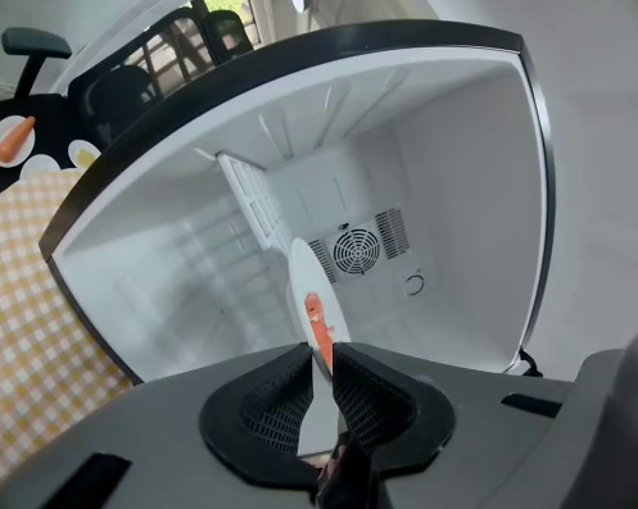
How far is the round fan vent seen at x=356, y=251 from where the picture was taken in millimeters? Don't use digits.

Three hundred twenty-two millimetres.

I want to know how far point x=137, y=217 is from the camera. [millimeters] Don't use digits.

One hundred thirty-six millimetres.

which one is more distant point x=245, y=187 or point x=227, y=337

Point x=227, y=337.

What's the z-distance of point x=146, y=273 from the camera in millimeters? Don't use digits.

One hundred eighty-five millimetres.

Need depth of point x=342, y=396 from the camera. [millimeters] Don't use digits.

One hundred two millimetres.

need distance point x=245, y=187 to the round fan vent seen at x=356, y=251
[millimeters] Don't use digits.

Two hundred twenty-four millimetres.

